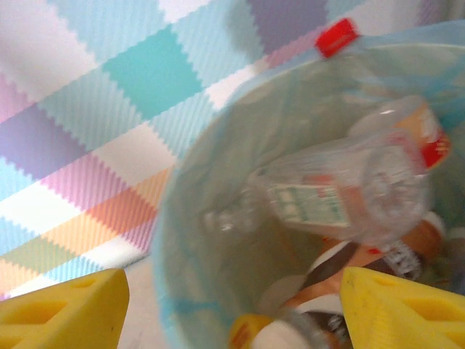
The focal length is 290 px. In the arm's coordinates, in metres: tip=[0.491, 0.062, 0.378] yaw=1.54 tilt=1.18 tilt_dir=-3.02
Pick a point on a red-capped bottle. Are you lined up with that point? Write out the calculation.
Red-capped bottle: pixel (336, 35)
Where the gripper would land if it went straight down: (292, 336)
Error right in the picture ≈ 0.072 m
Error up in the picture ≈ 0.181 m
Picture right, in the arm's axes = (cos(yaw), sin(yaw)) = (cos(1.54), sin(1.54)) = (0.031, 1.000)
Picture up, in the arm's axes = (-sin(yaw), cos(yaw)) = (-1.000, 0.031)
Move = error right * picture right + error up * picture up = 0.072 * (0.031, 1.000) + 0.181 * (-1.000, 0.031) = (-0.179, 0.078) m
Target = tip + move = (0.491, 0.062) + (-0.179, 0.078) = (0.312, 0.140) m
Distance to move = sqrt((-0.179)^2 + 0.078^2) = 0.195 m
Lined up (within 0.02 m)? 0.195 >= 0.02, so no
